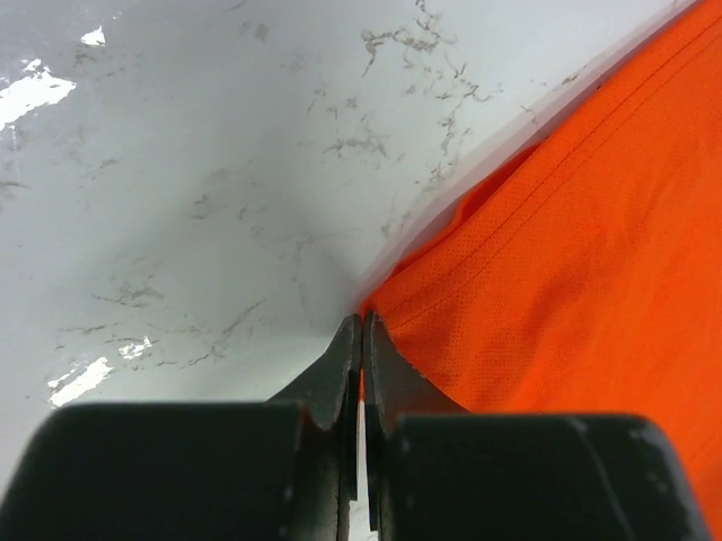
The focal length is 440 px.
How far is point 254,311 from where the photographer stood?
0.136 m

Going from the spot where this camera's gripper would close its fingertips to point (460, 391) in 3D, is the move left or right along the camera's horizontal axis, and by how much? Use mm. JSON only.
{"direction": "right", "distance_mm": 38}

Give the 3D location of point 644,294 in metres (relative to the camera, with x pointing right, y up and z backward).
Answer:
(0.135, -0.011, -0.213)

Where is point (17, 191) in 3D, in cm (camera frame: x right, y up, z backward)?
(-8.0, 1.9, -10.0)

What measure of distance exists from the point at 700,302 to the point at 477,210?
17.8cm

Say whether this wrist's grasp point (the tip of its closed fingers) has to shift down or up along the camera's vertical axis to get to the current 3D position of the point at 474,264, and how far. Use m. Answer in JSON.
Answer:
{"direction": "up", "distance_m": 0.021}

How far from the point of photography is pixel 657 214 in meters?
0.192

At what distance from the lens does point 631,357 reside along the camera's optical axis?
0.750 ft

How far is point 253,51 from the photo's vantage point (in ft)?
0.361

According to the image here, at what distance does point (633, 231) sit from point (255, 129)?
0.527 feet

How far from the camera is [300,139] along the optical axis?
0.123 meters

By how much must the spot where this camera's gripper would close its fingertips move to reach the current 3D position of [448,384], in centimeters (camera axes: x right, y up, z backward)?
(3.2, -2.4, -1.6)

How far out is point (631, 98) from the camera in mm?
163

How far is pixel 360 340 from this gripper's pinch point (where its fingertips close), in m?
0.027

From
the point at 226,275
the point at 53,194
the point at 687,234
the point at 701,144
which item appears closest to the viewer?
the point at 53,194

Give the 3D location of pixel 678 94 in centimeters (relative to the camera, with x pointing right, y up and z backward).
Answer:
(12.4, 7.1, -17.3)

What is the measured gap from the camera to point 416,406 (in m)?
0.077

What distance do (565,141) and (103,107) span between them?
0.143 meters

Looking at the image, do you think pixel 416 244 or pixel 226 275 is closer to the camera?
pixel 226 275

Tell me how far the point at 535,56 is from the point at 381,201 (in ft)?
0.232

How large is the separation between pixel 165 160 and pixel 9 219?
37mm

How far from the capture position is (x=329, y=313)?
14.7 centimetres

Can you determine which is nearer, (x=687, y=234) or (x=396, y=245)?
(x=396, y=245)

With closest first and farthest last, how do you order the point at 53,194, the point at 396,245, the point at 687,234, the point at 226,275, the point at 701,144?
the point at 53,194
the point at 226,275
the point at 396,245
the point at 701,144
the point at 687,234

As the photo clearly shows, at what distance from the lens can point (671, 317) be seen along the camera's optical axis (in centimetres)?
23.7

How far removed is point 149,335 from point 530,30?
150 mm

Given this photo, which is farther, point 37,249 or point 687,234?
point 687,234
